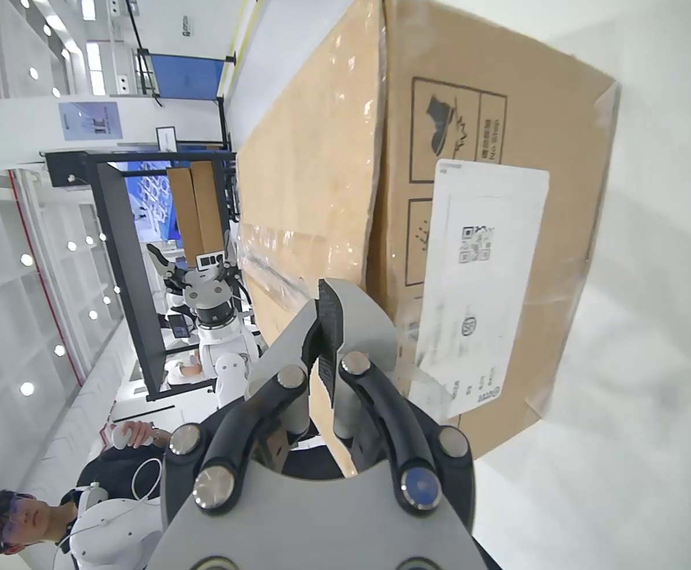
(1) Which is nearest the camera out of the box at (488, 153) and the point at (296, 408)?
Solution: It's the point at (296, 408).
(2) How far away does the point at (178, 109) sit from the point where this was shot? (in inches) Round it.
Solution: 111 inches or so.
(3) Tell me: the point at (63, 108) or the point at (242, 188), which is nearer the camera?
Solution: The point at (242, 188) is the nearer one.
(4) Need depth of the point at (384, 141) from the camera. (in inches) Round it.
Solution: 4 inches or so.
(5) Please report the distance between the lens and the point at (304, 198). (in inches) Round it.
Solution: Roughly 6 inches.
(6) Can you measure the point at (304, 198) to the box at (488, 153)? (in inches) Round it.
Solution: Looks like 4 inches.
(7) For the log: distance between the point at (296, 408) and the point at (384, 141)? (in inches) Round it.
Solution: Estimated: 4 inches.
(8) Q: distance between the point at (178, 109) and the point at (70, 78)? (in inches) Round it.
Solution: Approximately 99 inches.
